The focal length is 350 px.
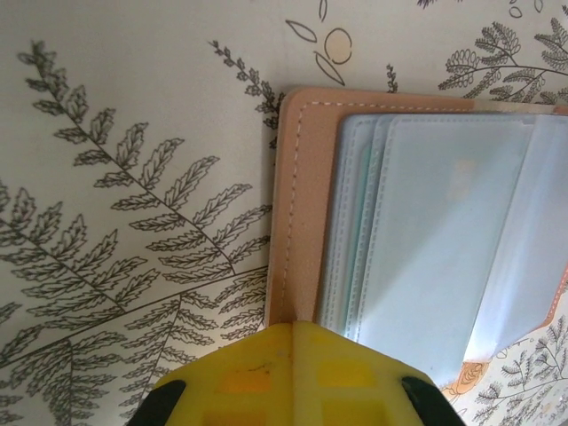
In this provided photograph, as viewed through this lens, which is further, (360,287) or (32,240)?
(360,287)

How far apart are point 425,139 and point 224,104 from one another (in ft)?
0.165

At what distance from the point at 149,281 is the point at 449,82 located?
0.093 metres

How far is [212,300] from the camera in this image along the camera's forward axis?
8.3cm

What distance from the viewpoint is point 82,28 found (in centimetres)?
5.4

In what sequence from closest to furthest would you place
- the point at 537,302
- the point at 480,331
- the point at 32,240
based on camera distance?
the point at 32,240, the point at 480,331, the point at 537,302

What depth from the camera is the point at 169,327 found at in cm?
8.0

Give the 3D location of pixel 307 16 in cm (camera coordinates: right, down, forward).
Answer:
(0.4, -4.0, 7.0)

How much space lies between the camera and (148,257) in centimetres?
7.2

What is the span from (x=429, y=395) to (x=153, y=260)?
0.190 feet

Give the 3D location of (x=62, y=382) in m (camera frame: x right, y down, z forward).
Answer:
(-0.047, 0.036, 0.072)

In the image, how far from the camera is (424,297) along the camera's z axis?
10.9 centimetres

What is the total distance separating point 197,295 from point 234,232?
17mm

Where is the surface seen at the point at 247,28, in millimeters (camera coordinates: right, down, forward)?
(-8, -35, 66)

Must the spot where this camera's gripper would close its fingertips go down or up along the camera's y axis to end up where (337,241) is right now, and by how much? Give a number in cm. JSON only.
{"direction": "up", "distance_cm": 2.7}

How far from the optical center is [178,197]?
7.0 centimetres

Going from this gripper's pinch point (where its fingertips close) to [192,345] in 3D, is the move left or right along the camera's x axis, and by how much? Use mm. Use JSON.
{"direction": "left", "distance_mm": 25}

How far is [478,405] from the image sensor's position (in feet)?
0.608

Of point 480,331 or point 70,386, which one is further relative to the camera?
point 480,331

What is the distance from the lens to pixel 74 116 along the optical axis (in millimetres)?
58

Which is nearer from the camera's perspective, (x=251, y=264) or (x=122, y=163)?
(x=122, y=163)

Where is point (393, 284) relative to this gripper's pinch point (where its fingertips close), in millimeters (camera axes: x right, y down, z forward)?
(29, -14, 6)

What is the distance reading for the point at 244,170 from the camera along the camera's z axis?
0.075 metres

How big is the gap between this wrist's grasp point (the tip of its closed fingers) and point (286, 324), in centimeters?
0.8

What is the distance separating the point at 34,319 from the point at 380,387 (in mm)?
66

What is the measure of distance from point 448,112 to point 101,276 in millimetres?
92

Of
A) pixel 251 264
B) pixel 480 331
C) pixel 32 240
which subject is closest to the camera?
pixel 32 240
